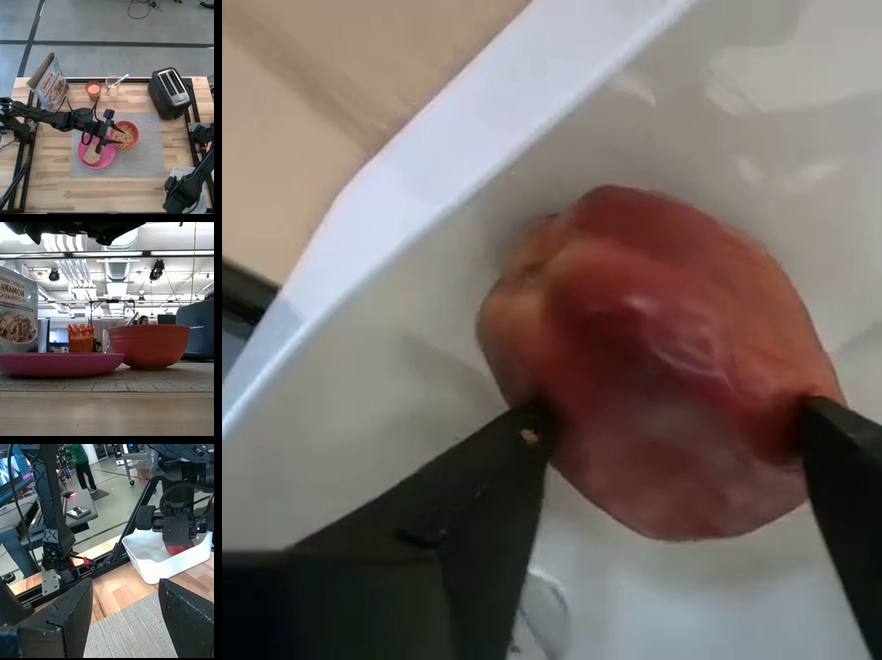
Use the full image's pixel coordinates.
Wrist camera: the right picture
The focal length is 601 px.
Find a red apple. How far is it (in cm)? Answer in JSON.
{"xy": [662, 404], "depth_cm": 10.0}
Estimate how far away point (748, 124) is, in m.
0.11
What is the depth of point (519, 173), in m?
0.10
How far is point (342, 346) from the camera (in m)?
0.11
